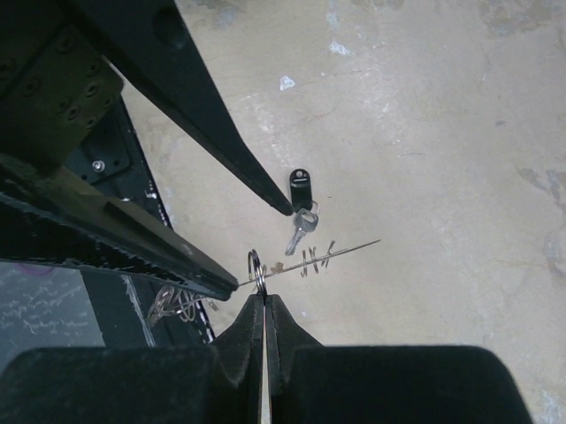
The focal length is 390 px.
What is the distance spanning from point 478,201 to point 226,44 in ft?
1.070

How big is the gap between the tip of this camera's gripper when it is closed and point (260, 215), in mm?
271

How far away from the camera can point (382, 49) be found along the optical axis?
1.414ft

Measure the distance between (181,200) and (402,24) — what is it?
31.5cm

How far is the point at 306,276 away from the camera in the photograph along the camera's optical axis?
0.407 metres

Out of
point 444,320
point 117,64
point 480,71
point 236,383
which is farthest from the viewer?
point 480,71

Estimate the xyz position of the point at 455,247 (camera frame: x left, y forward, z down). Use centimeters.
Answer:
(-17.8, 40.3, 3.7)

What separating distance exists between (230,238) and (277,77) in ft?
0.618

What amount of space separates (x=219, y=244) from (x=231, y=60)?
20.9 cm

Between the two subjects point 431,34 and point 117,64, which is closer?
point 117,64

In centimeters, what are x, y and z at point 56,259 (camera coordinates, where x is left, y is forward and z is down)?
(5.9, 9.6, 1.2)

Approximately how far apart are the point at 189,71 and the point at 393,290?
35.7cm

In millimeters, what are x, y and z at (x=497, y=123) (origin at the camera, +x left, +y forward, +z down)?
(-228, 416, -95)

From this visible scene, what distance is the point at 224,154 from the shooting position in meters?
0.111

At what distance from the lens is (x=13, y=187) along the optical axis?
82mm

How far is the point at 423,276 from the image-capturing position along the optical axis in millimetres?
401

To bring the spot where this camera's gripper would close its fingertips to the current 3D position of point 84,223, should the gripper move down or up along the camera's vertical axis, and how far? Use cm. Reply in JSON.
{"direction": "up", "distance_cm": 2.5}

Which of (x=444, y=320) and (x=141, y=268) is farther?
(x=444, y=320)

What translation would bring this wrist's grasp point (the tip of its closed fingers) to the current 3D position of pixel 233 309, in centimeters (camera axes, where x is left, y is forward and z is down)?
(4.7, 25.9, 7.6)

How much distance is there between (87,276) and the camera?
1.353 ft

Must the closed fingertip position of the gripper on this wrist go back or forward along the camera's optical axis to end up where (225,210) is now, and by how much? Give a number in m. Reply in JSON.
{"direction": "forward", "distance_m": 0.272}

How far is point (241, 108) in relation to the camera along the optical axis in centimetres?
43.1

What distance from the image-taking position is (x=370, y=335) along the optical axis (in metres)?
0.397

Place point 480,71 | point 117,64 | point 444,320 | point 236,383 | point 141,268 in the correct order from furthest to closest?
point 480,71
point 444,320
point 141,268
point 117,64
point 236,383

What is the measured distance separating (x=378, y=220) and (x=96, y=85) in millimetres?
333

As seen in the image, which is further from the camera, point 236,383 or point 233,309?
point 233,309

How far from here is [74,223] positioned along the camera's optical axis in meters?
0.095
